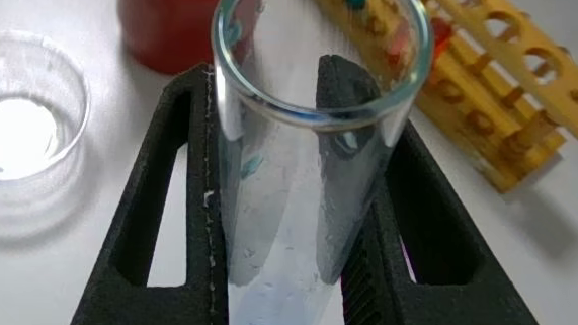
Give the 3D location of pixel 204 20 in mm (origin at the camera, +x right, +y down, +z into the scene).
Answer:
(-47, -79, 359)

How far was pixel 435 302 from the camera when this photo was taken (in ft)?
0.29

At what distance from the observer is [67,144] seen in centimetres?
37.4

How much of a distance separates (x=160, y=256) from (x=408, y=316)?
11.43 inches

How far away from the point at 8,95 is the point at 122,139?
74 millimetres

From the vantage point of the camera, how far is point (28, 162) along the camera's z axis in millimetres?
364

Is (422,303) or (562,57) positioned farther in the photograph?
(562,57)

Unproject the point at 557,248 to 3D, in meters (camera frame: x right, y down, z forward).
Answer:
(0.165, 0.053, 0.435)

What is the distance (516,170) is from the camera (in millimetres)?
436

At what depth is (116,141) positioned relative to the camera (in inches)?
15.16

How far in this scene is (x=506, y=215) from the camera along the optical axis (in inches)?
17.21

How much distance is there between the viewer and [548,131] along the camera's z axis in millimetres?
403

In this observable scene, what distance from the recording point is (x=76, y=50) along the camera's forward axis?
405mm

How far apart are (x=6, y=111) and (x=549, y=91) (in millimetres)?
308

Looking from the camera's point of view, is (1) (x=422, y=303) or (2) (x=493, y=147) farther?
(2) (x=493, y=147)

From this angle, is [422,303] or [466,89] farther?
[466,89]

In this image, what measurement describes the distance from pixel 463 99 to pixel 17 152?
286mm
